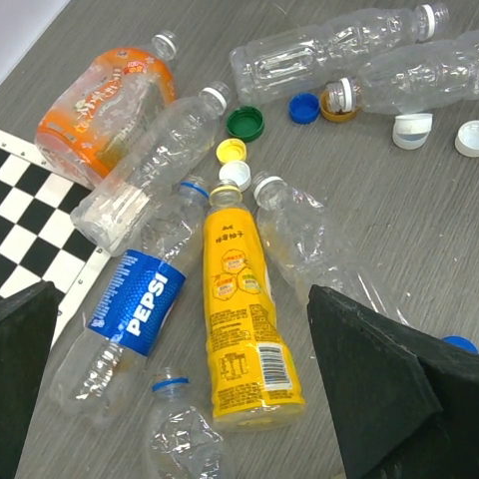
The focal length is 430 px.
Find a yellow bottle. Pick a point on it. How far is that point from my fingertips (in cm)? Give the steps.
Where the fingertips would meet: pixel (179, 293), depth ≈ 14.9 cm
Yellow bottle: pixel (257, 399), depth ≈ 28.3 cm
Forward = object depth - fingertip depth = 28.3 - 14.9 = 13.4 cm
Right of the fingertips ≈ 4.9 cm
Down from the fingertips ≈ 8.7 cm
Total distance = √(forward² + right² + down²) = √(13.4² + 4.9² + 8.7²) = 16.7 cm
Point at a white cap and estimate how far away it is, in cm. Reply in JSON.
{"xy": [478, 132], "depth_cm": 38.2}
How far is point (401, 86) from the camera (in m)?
0.386
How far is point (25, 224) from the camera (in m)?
0.487
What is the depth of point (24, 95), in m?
0.579
